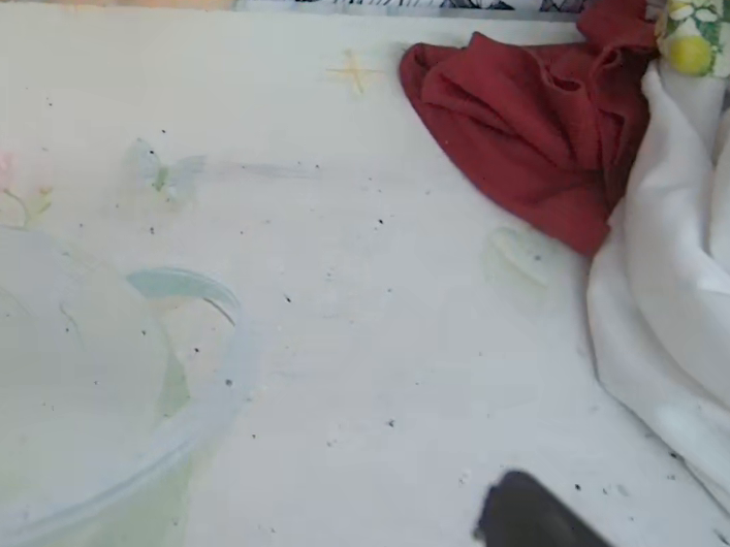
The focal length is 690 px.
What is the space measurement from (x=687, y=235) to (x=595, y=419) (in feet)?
0.29

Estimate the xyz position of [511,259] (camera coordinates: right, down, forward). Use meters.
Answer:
(0.070, -0.010, 0.408)

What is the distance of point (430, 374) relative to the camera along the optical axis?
360 mm

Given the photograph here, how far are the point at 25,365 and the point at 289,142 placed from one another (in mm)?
186

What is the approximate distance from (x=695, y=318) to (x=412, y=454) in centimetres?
12.7

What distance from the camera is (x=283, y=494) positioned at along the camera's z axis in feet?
1.01

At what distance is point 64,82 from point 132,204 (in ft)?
0.29

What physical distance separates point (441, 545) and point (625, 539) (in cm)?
8.0

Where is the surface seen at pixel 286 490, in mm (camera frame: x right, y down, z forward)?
(-35, 81, 310)

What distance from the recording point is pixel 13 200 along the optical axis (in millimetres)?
322

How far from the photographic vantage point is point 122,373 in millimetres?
305

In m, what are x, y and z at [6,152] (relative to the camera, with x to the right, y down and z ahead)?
(-0.187, -0.056, 0.332)

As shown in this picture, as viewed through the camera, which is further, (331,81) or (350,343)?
(331,81)

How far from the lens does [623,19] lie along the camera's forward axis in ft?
1.63

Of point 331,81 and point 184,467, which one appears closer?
point 184,467

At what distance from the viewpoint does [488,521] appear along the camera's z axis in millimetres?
115

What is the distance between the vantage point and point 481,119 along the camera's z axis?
1.408 ft

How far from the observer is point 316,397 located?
33.3cm

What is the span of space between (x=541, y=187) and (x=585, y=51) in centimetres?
11.2

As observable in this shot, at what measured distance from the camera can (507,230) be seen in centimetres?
41.7

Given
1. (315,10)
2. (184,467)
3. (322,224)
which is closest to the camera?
(184,467)

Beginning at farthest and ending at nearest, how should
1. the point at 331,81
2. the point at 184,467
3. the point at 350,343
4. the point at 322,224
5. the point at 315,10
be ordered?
the point at 315,10 > the point at 331,81 > the point at 322,224 > the point at 350,343 > the point at 184,467
